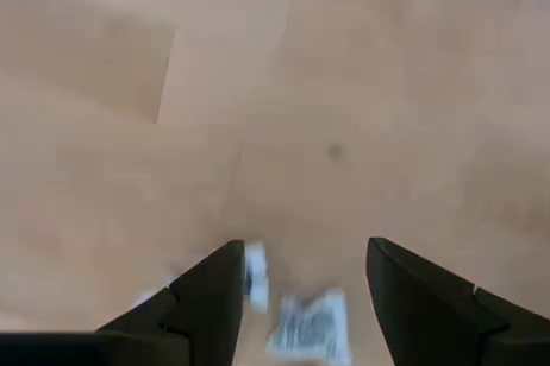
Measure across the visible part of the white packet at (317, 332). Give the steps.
Real span ≈ 4.4 cm
Edges: (270, 337), (347, 329)
Span in the image = √((347 - 270)² + (337 - 329)²) = 77 px
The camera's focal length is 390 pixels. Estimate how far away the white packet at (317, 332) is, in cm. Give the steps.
Depth = focal length · real span / span in the image = 390 · 4.4 / 77 = 22.3 cm
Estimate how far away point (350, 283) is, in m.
0.214
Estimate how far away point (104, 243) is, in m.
0.214
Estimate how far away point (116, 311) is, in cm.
22.5
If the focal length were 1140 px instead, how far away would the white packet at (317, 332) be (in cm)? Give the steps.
Depth = focal length · real span / span in the image = 1140 · 4.4 / 77 = 65.1 cm
